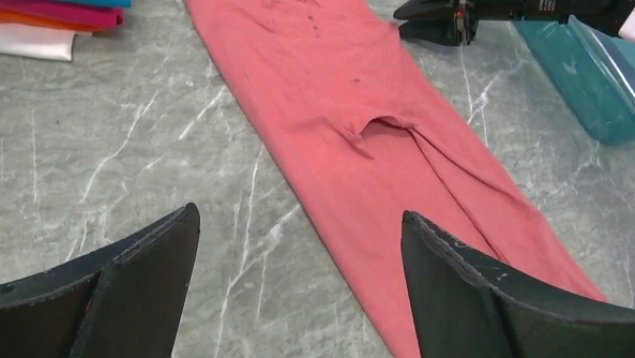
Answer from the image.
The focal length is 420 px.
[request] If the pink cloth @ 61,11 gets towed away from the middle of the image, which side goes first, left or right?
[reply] left
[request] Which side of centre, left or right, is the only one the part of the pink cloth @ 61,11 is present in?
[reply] left
